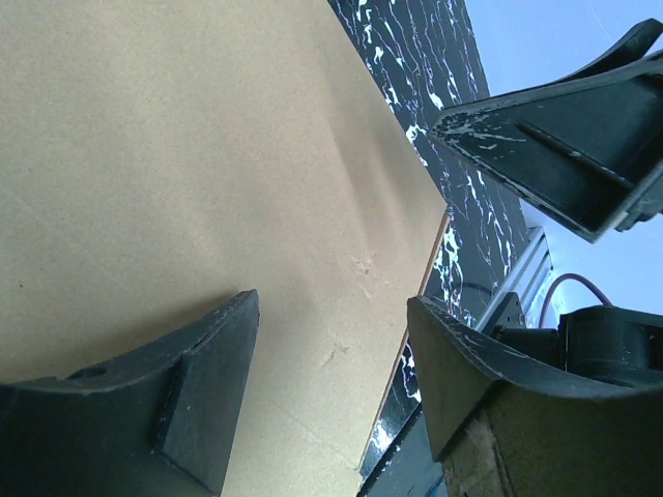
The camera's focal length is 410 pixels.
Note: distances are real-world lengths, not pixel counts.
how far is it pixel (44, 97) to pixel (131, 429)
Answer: about 10 cm
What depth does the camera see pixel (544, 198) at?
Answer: about 17 cm
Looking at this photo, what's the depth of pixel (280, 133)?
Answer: about 17 cm
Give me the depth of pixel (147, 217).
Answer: about 13 cm
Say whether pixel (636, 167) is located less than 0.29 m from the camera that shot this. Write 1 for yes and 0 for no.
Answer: 1
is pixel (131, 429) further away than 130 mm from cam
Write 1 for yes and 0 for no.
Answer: 0
